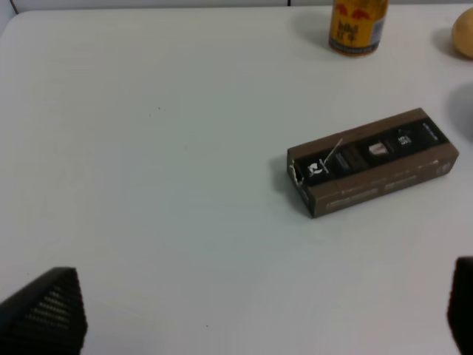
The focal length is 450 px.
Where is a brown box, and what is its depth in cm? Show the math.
Pixel: (373, 163)
Endpoints: (295, 185), (444, 136)
Size in the image = sqrt((444 - 295)^2 + (185 - 136)^2) = 157 px
Actual size ≈ 15.3 cm
Distance from the camera = focal length * actual size / size in the image = 450 * 15.3 / 157 = 43.9 cm
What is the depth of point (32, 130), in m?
0.510
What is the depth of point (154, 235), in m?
0.415
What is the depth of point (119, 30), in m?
0.640
